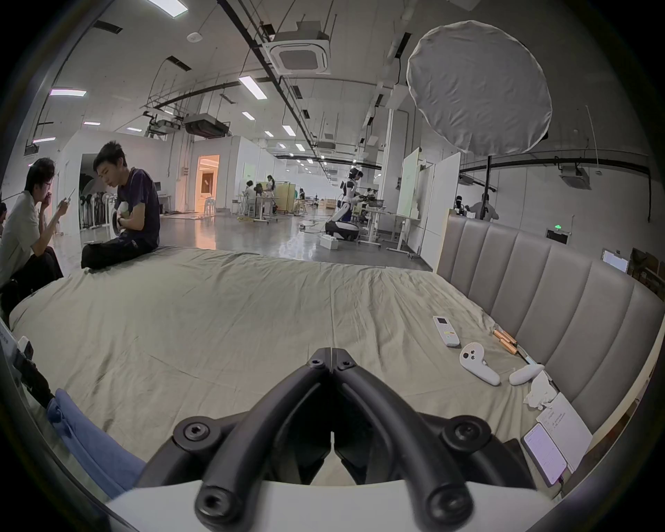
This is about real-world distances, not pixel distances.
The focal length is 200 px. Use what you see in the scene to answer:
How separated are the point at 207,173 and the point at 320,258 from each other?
6.376m

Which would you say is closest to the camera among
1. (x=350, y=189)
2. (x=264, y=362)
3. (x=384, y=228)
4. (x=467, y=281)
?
(x=264, y=362)

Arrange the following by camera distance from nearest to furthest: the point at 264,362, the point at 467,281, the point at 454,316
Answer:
the point at 264,362 < the point at 454,316 < the point at 467,281

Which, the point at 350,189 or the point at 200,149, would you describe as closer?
the point at 350,189

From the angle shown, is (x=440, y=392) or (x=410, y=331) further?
(x=410, y=331)

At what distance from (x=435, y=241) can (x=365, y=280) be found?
2.411m

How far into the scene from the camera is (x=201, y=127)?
14.389 feet

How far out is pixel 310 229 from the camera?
15.742 ft

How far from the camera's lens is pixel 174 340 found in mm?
329

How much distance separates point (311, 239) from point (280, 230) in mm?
1000

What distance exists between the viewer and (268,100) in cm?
486.8

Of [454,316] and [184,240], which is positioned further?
[184,240]

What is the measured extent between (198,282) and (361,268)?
0.734 m

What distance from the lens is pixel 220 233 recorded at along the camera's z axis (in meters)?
3.740

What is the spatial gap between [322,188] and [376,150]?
99.35 inches

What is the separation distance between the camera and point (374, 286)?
2.587ft

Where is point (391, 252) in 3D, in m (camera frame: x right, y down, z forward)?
(1.143, -0.268, 3.685)

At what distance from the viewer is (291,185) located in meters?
6.416

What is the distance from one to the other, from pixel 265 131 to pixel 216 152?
2.064 meters

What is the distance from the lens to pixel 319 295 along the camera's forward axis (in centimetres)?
65.4

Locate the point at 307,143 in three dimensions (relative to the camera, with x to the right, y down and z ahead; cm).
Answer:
(-99.2, -474.1, 663.2)

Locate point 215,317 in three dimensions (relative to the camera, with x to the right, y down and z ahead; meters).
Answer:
(-0.310, 0.133, 0.450)

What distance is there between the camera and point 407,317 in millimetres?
574
